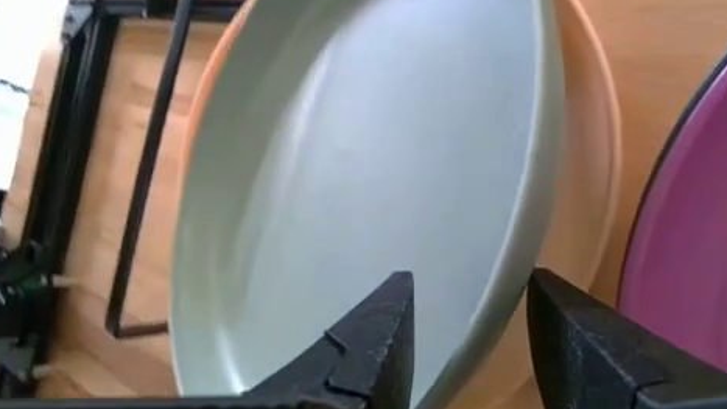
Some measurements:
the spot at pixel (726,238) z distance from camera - 100 millimeters.
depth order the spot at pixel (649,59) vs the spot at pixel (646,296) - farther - The spot at pixel (649,59).
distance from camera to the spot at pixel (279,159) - 229 millimeters.
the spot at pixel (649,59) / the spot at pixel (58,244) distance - 662 millimeters.
